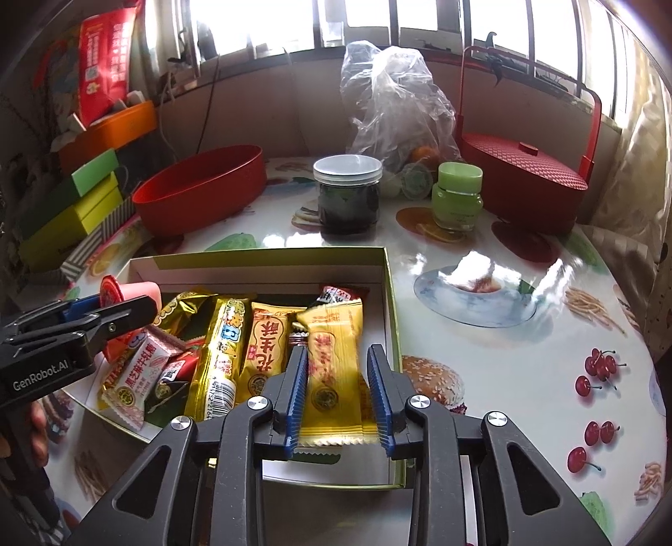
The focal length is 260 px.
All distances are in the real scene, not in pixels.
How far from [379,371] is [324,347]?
0.095 feet

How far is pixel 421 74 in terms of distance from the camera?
234mm

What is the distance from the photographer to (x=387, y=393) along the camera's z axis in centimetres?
8.4

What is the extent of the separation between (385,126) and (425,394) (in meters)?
0.284

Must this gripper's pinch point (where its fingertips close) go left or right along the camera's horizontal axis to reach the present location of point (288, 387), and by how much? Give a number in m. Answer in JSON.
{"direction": "left", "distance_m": 0.018}

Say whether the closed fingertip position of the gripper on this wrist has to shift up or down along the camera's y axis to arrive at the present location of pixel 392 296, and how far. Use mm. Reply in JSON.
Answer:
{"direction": "up", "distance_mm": 31}

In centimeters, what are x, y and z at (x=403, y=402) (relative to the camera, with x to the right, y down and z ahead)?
(2.3, 3.9, 7.9)

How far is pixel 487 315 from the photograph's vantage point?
6.77 inches

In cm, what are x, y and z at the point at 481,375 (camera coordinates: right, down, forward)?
(9.4, 5.7, 14.0)

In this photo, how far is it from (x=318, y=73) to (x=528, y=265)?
457 millimetres

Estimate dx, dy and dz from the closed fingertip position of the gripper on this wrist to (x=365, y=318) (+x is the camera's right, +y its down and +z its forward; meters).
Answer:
(0.020, -0.014, 0.048)

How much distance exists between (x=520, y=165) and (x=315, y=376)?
313 mm

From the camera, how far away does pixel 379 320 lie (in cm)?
17.5

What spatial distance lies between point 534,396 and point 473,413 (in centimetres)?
5.0

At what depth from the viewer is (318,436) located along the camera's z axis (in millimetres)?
99

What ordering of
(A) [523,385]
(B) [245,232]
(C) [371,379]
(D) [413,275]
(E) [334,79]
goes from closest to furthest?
(C) [371,379] < (A) [523,385] < (D) [413,275] < (B) [245,232] < (E) [334,79]

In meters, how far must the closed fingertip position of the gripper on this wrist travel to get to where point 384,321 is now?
0.056

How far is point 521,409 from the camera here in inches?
4.62

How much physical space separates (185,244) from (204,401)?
226 mm

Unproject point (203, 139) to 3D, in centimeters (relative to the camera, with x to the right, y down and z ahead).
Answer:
(-30.1, -33.3, 46.5)

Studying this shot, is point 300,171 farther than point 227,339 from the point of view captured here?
Yes

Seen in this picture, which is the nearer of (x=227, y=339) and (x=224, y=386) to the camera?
(x=224, y=386)

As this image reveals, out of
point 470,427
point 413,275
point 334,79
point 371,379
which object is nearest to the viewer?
point 470,427

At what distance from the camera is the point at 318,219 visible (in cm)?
27.8

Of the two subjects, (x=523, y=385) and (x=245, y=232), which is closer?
(x=523, y=385)

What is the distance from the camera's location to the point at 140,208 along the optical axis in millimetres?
259

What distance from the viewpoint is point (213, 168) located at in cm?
40.6
